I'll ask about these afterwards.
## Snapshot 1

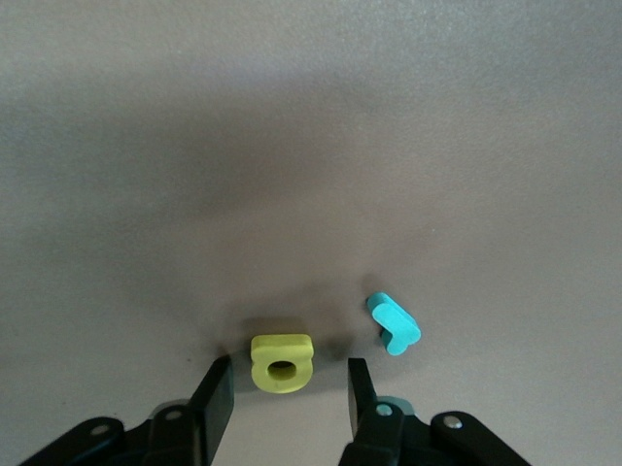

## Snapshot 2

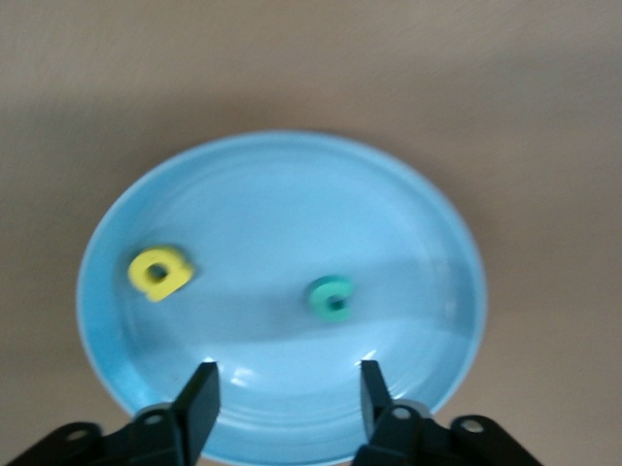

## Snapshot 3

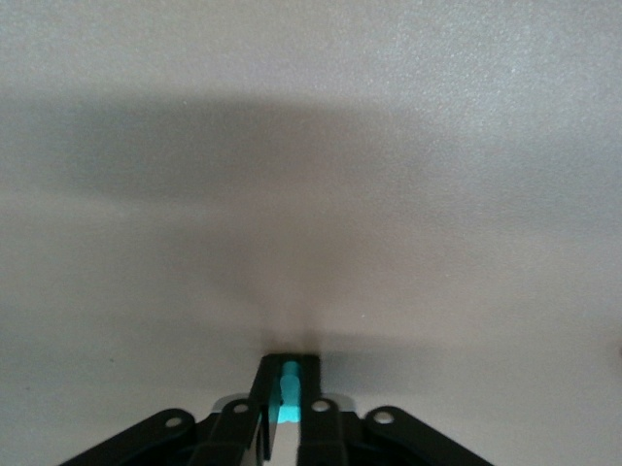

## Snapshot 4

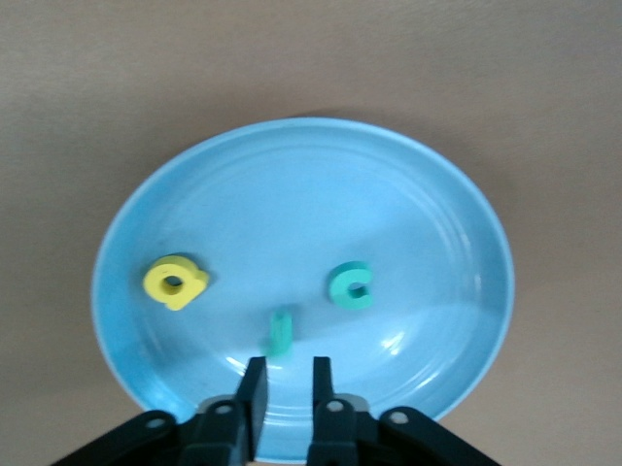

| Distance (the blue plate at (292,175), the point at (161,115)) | 6.0cm |
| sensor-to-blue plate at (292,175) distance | 16.6cm |
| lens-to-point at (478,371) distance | 19.9cm |
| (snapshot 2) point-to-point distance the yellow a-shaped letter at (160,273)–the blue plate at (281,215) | 6.8cm |
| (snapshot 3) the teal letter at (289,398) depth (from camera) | 14.5cm |
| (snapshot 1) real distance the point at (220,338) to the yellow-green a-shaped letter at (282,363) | 2.8cm |
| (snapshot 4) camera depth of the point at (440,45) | 15.2cm |
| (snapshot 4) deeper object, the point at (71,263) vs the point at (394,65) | the point at (71,263) |
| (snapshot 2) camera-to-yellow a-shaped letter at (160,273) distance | 18.8cm |
